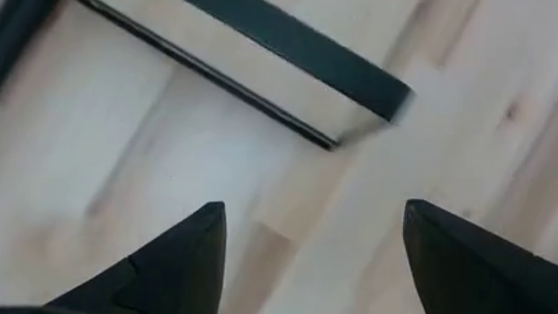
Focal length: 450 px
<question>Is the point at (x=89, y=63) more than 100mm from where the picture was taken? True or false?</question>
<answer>True</answer>
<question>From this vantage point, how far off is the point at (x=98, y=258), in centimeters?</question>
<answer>Looks like 29.1cm.</answer>
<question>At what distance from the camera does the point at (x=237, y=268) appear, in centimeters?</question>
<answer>The point at (x=237, y=268) sits about 29.0cm away.</answer>
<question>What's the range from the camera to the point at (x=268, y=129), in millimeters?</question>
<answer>294mm.</answer>
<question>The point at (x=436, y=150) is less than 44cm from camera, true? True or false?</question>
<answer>True</answer>
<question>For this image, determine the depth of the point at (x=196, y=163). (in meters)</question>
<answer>That's 0.293m.</answer>
